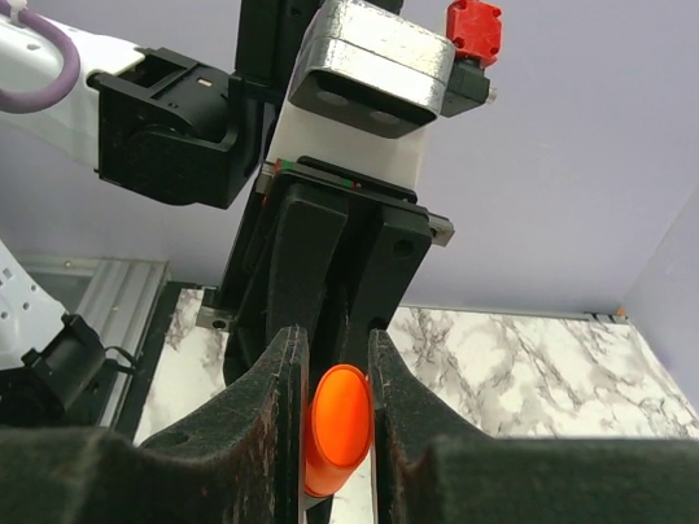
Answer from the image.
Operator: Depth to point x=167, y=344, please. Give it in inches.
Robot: 23.9in
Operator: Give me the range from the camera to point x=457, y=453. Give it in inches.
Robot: 1.3in
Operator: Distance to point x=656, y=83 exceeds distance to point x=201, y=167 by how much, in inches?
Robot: 15.5in
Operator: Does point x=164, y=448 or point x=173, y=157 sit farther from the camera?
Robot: point x=173, y=157
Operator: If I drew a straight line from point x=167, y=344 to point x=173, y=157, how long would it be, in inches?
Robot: 15.9in
